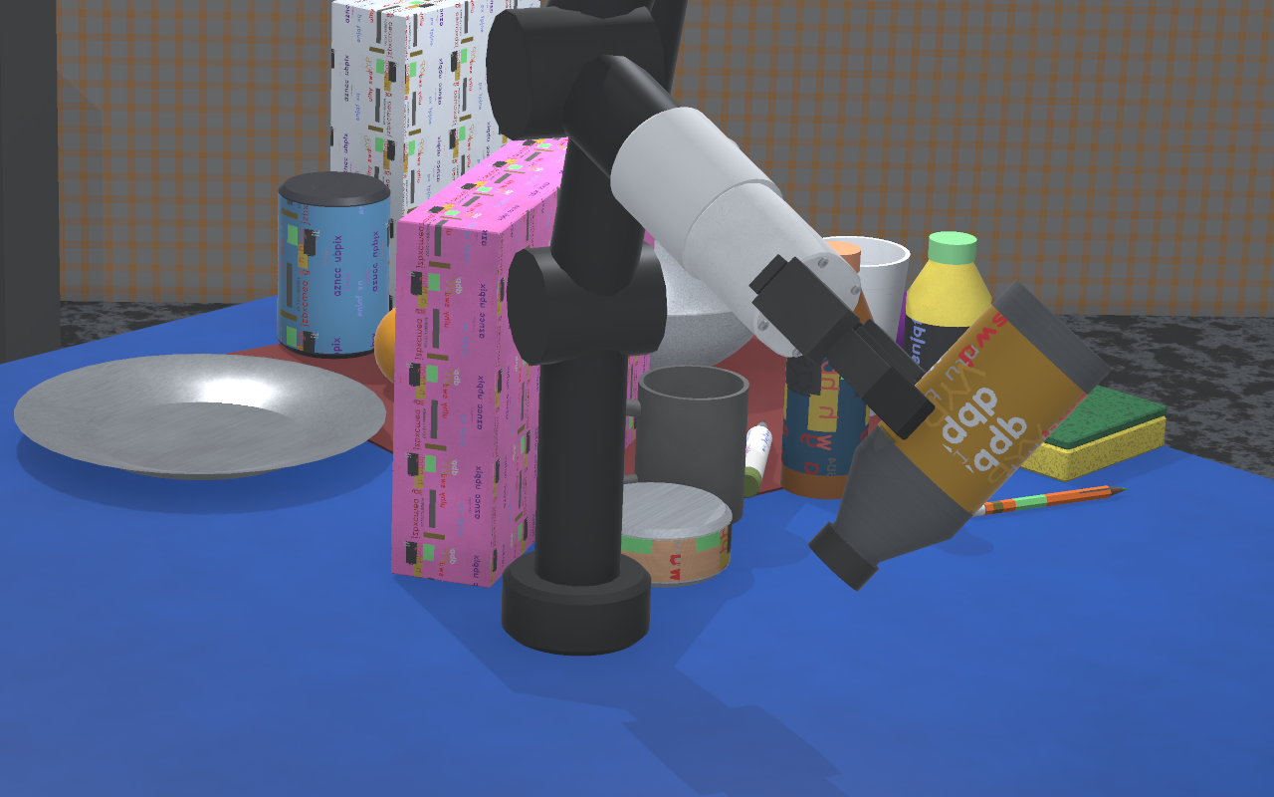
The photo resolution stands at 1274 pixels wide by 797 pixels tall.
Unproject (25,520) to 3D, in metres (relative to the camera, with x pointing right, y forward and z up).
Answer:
(-0.355, 2.169, -0.071)

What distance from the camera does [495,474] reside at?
6.798 ft

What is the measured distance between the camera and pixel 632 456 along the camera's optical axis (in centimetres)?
230.7

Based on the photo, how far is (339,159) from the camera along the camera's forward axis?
8.296 ft

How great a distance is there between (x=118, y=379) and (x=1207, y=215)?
3.608 m

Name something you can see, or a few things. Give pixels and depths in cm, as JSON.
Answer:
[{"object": "plate", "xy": [199, 414], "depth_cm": 234.5}, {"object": "bottle", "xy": [962, 435], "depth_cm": 158.2}]

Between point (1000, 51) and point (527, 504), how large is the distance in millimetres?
3617

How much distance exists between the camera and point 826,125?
5.670m

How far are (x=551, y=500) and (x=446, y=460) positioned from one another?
3.91 inches

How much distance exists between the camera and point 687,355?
2419mm

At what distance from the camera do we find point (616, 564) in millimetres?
2018

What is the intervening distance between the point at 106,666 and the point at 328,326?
0.529 meters

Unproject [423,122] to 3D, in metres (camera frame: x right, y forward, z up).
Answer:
(-0.143, 2.503, 0.185)

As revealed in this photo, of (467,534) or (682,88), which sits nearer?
(467,534)

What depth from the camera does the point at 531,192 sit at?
2.102 metres

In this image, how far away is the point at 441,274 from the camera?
204.1cm

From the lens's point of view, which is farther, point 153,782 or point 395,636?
point 395,636

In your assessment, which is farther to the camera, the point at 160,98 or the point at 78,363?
the point at 160,98
